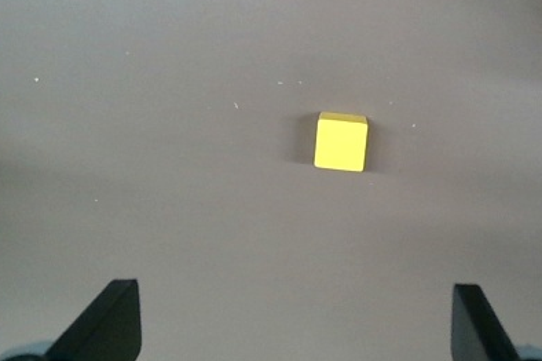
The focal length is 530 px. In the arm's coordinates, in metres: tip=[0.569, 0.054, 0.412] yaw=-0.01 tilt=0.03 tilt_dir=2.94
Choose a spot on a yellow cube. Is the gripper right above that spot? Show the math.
Yellow cube: at (340, 148)
Going straight down, the gripper lands at: (331, 121)
Error right in the image ~ 0.009 m
Error up in the image ~ -0.028 m
Image right, in the arm's axes = (cos(yaw), sin(yaw)) = (cos(-0.01), sin(-0.01)) = (1.000, -0.010)
Image up, in the arm's axes = (-sin(yaw), cos(yaw)) = (0.010, 1.000)
Move = error right * image right + error up * image up = 0.009 * (1.000, -0.010) + (-0.028) * (0.010, 1.000) = (0.009, -0.028) m
Goal = tip + move = (0.569, 0.054) + (0.009, -0.028) = (0.578, 0.026) m
Length of the move = sqrt(0.009**2 + (-0.028)**2) = 0.029 m
Lined up (within 0.02 m)? 0.029 >= 0.02, so no
